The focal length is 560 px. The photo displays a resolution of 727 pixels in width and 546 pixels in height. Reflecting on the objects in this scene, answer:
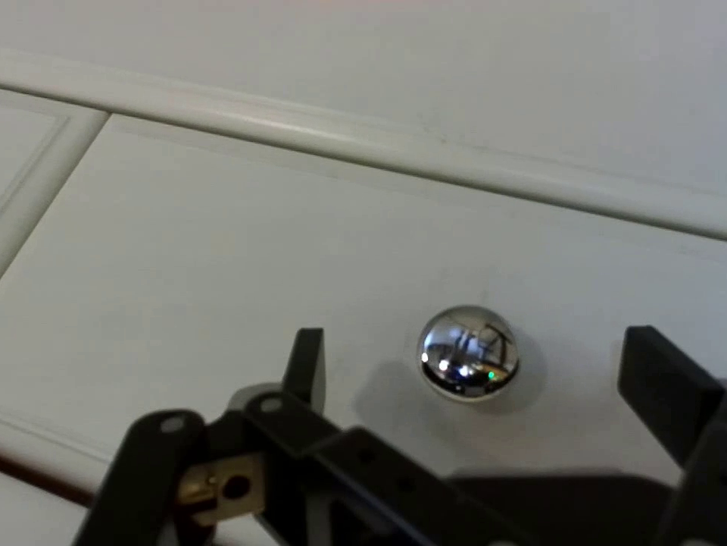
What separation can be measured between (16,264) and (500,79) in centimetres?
21.0

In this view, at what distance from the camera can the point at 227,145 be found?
23.4 cm

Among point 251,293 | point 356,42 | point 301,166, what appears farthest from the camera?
point 356,42

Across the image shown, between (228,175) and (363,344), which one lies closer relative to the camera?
(363,344)

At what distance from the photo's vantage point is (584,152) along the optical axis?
210mm

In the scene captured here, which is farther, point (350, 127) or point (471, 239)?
point (350, 127)

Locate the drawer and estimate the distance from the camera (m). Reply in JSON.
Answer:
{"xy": [338, 266], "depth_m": 0.204}

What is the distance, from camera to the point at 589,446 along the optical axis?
0.547ft

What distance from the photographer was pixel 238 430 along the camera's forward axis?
0.113 metres

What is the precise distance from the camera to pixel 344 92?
0.778ft

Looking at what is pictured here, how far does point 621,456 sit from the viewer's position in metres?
0.164

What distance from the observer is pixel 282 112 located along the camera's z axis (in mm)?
237

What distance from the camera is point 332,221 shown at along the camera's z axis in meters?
0.212

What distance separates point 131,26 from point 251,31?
0.061 meters

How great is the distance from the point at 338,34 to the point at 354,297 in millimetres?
129

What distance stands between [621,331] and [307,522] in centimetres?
12.7

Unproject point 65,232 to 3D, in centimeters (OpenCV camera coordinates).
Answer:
(-12.0, -1.6, 22.6)

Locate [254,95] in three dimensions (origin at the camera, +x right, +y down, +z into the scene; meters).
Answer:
(-0.047, -0.077, 0.243)
